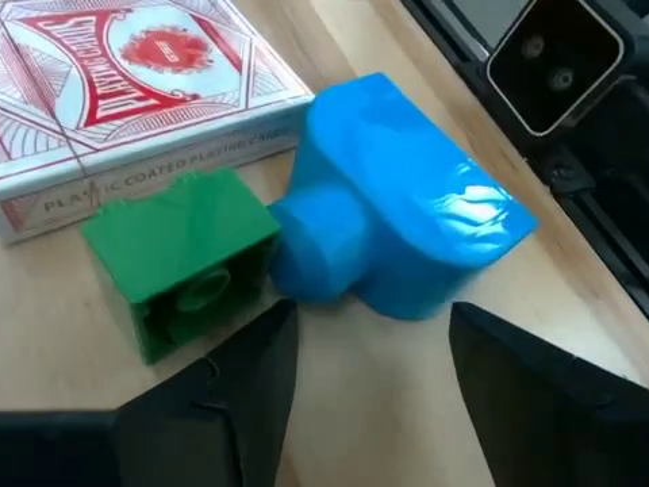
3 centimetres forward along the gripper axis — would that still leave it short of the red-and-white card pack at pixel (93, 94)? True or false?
false
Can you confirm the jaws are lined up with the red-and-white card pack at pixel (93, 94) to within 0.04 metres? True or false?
false
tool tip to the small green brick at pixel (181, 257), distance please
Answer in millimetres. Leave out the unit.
52
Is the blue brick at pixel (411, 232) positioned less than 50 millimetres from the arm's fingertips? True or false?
true
